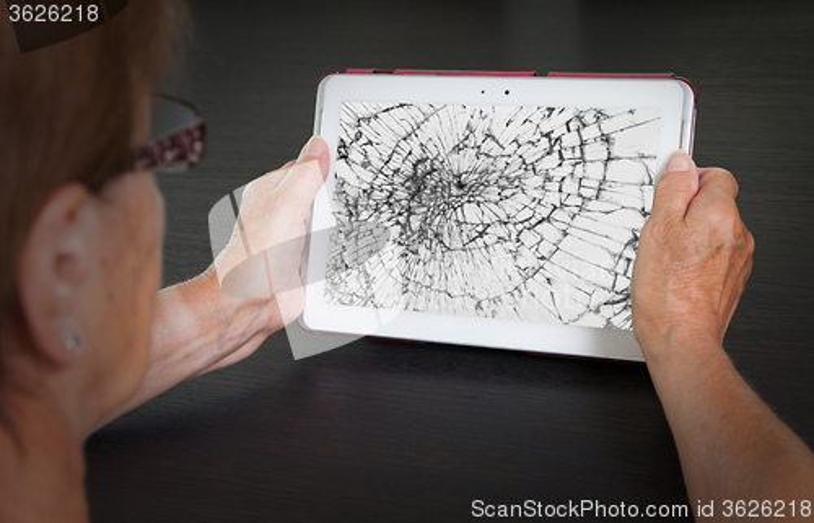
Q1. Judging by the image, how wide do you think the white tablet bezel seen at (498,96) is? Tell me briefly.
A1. Maybe 255 mm.

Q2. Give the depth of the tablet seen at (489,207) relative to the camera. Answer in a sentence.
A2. Its depth is about 846 mm.

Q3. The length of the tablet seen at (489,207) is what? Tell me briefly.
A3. Estimated 284 mm.

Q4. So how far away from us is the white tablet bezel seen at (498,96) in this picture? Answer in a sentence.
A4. It's about 862 mm away.

